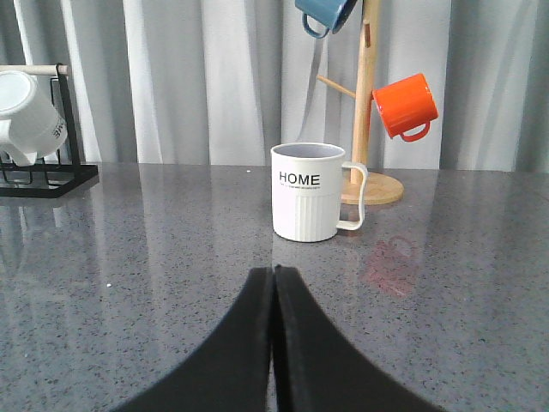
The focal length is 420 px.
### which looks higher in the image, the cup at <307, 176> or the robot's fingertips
the cup at <307, 176>

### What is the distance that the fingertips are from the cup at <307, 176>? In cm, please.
around 32.6 cm

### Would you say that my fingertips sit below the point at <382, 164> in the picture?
yes

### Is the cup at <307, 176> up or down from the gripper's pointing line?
down

